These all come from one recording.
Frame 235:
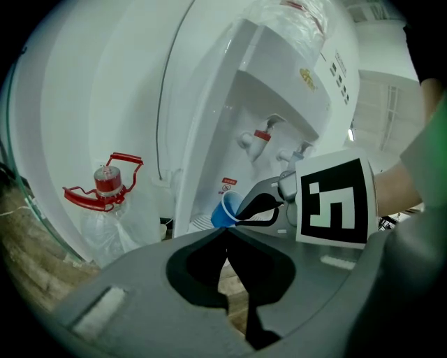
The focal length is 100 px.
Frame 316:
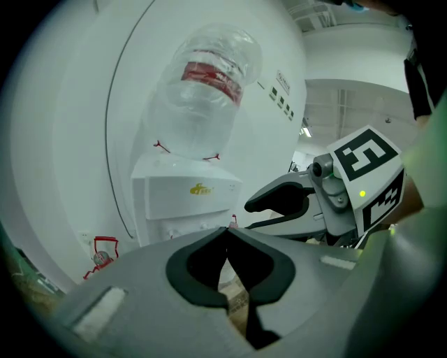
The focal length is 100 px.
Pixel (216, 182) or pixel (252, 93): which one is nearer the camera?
Pixel (216, 182)
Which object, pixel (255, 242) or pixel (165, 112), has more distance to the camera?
Pixel (165, 112)
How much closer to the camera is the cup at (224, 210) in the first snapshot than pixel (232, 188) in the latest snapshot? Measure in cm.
11.7 centimeters
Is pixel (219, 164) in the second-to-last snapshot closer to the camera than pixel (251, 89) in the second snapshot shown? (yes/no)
Yes
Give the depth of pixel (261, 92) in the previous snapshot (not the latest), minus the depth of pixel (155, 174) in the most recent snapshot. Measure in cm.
-5.0 centimeters
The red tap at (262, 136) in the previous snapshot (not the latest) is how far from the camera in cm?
Around 13.6 centimeters
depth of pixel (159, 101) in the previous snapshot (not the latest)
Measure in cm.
Around 26.9 centimeters
